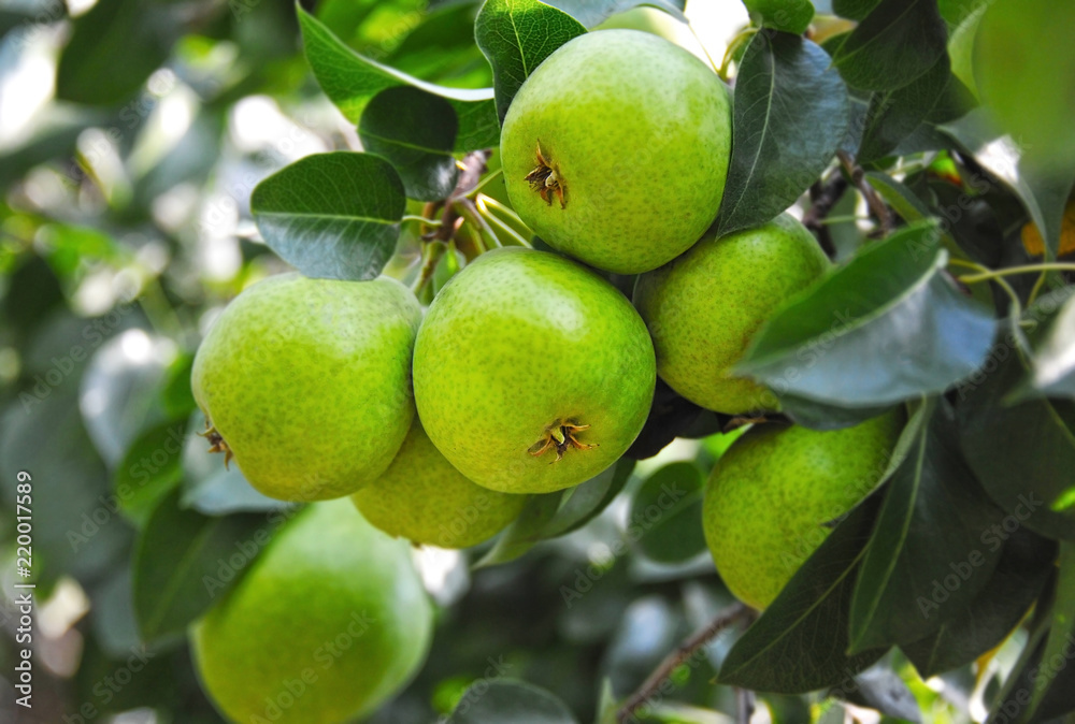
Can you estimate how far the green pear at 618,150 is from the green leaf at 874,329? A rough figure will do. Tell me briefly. Just about 10 centimetres.
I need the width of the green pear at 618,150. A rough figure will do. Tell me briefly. Roughly 7 centimetres.
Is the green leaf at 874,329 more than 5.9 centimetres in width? no
